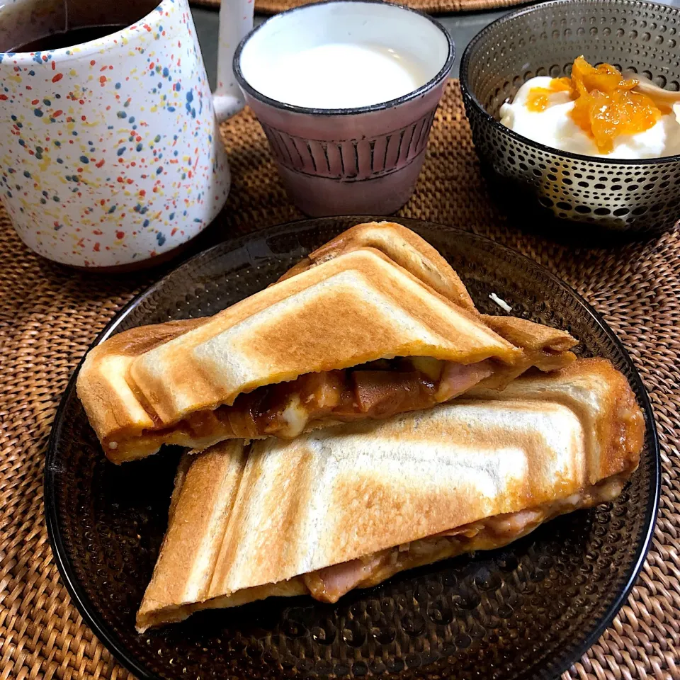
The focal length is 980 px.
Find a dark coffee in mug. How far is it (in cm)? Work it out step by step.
Position in the image: (67, 38)
Edge pixels: (10, 51), (124, 25)
Span in pixels = √((124 − 10)² + (51 − 25)²) = 117 px
True span ≈ 4.2 cm
Distance from the camera = focal length × true span / span in pixels = 980 × 4.2 / 117 = 35.2 cm
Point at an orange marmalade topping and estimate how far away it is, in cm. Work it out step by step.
Position in the image: (601, 103)
Edge pixels: (532, 88), (658, 119)
Span in pixels = √((658 − 532)² + (119 − 88)²) = 130 px
True span ≈ 5.2 cm
Distance from the camera = focal length × true span / span in pixels = 980 × 5.2 / 130 = 39.2 cm
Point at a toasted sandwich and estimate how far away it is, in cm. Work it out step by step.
Position in the image: (392, 494)
Edge pixels: (158, 561), (639, 419)
Span in pixels = √((639 − 158)² + (561 − 419)²) = 502 px
True span ≈ 15.4 cm
Distance from the camera = focal length × true span / span in pixels = 980 × 15.4 / 502 = 30.1 cm
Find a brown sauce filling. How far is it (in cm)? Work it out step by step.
Position in the image: (337, 397)
Edge pixels: (142, 433), (499, 365)
Span in pixels = √((499 − 142)² + (433 − 365)²) = 363 px
True span ≈ 11.5 cm
Distance from the camera = focal length × true span / span in pixels = 980 × 11.5 / 363 = 31.0 cm
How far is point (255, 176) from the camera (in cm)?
44.2
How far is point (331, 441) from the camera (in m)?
0.314
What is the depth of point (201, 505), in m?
0.304
